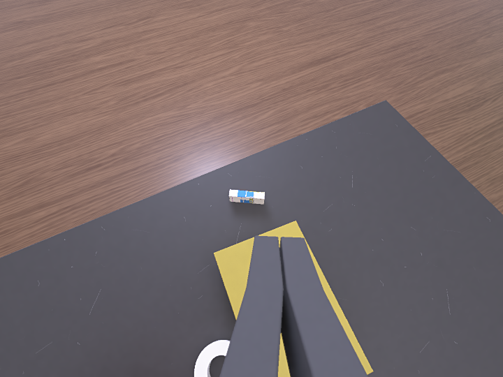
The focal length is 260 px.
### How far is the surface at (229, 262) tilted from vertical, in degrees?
90

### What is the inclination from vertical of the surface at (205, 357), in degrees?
90

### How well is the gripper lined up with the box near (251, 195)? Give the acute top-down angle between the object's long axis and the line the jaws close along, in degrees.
3

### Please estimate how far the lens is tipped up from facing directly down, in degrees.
28

